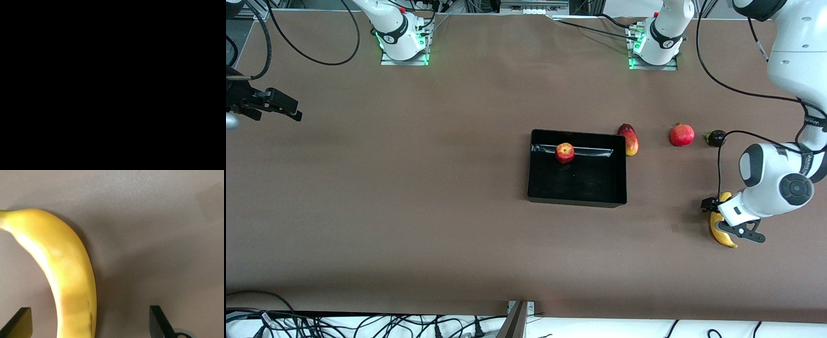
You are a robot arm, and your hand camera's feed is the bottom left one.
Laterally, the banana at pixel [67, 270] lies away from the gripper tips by 2.0 cm left.
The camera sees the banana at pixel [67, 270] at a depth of 16.3 cm.
